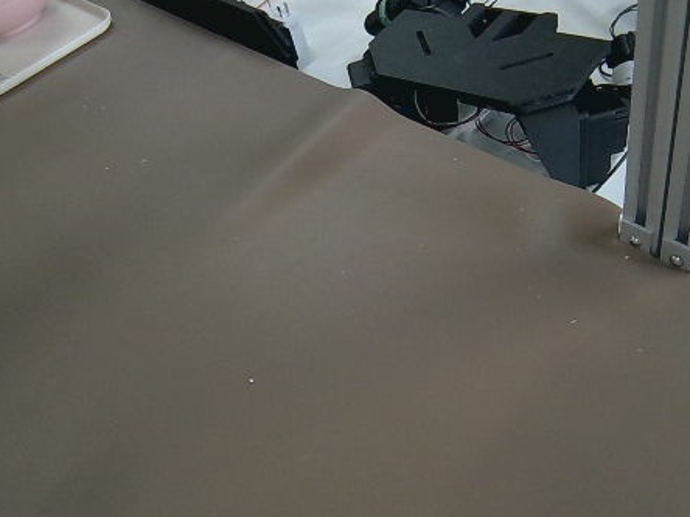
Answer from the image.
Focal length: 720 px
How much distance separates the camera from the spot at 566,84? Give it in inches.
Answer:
Approx. 26.1 inches.
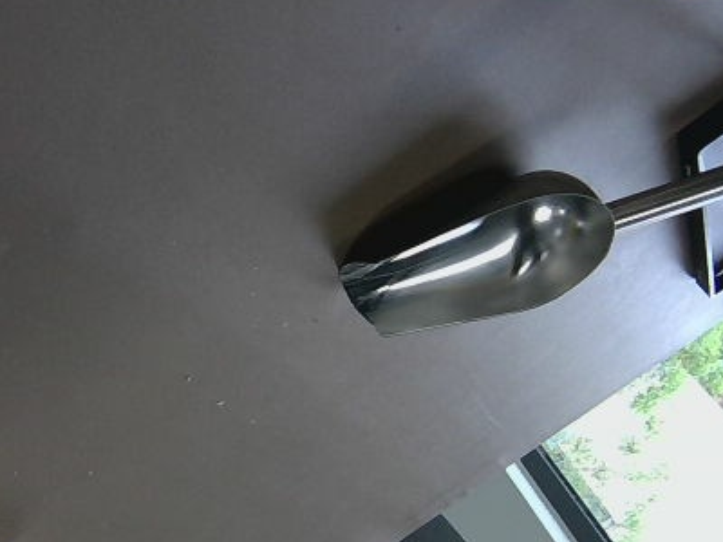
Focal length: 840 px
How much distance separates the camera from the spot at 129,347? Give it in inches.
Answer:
Approx. 16.6 inches.
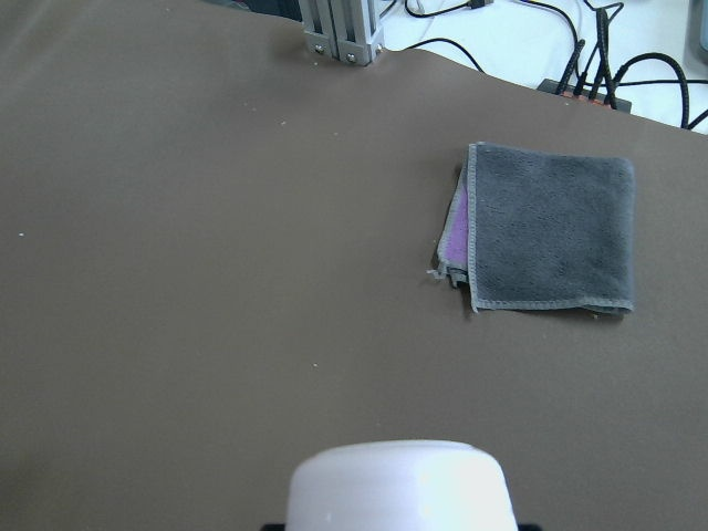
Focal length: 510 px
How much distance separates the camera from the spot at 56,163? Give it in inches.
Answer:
Approx. 18.2 inches.
